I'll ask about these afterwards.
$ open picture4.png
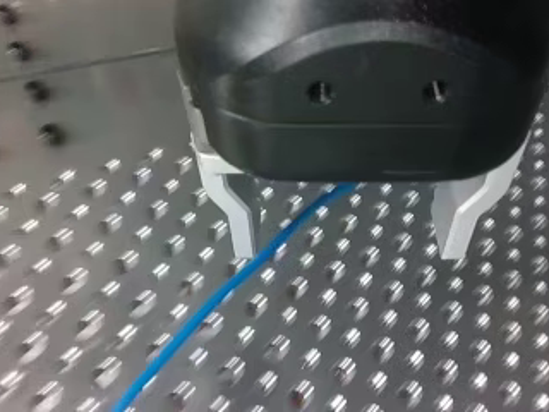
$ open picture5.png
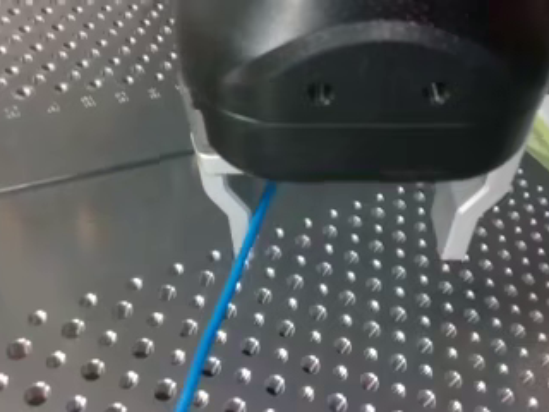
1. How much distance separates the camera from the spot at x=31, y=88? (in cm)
About 30.5 cm.
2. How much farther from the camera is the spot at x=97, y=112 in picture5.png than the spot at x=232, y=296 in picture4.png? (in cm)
8.9 cm.
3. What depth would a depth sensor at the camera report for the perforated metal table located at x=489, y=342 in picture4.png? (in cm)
About 22.3 cm.
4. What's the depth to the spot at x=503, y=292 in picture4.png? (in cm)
About 24.0 cm.
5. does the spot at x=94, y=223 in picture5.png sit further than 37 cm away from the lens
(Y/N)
N.
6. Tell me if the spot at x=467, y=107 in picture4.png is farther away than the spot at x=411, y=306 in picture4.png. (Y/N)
N.
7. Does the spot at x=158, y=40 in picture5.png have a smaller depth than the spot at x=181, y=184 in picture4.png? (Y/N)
N.
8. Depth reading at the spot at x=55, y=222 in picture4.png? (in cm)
About 22.5 cm.
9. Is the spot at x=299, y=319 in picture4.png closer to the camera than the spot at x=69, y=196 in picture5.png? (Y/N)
Y.
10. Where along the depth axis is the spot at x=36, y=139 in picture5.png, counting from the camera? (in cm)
About 27.9 cm.
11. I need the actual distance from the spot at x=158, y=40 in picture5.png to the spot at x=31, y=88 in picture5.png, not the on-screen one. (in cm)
About 10.3 cm.
